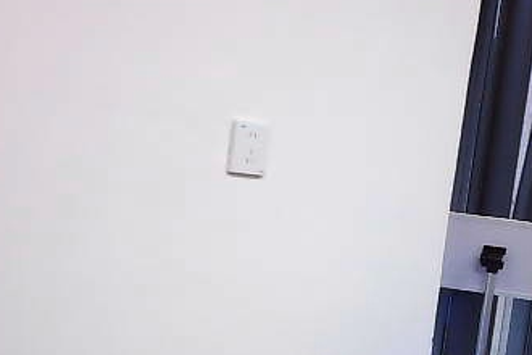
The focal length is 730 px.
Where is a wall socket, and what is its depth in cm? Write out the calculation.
Position in the image: (247, 141)
Edge pixels: (246, 175), (249, 120)
Size in pixels = √((249 - 246)² + (175 - 120)²) = 55 px
Real size ≈ 9.2 cm
Depth = focal length × real size / size in pixels = 730 × 9.2 / 55 = 122.1 cm
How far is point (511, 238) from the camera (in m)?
2.004
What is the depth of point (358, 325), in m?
1.634
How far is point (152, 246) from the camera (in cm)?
110.9
